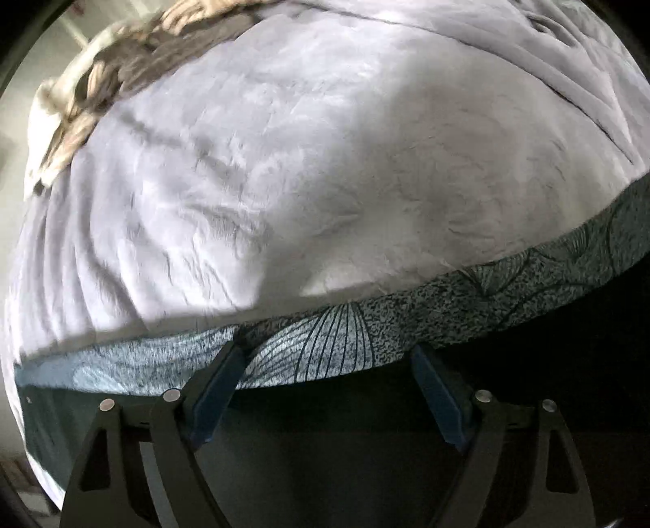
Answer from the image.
> Quick one: depth of the point at (363, 214), in inches? Number only.
4.1
> For this image, determine the depth of the point at (314, 313). (Unit: inches) Number only.
4.4
> Measure how far the point at (363, 214) and the point at (354, 366) are from each other. (Unit: inches) Number only.
2.7
> How far into the scene is the point at (381, 445), counting from the camera, in inches? Number only.
3.8
> Give the depth of the point at (273, 253) relative to the camera. (Unit: inches) Number only.
4.3
> How far is the point at (285, 288) from me, looking through this camera, in inches? Number only.
4.4
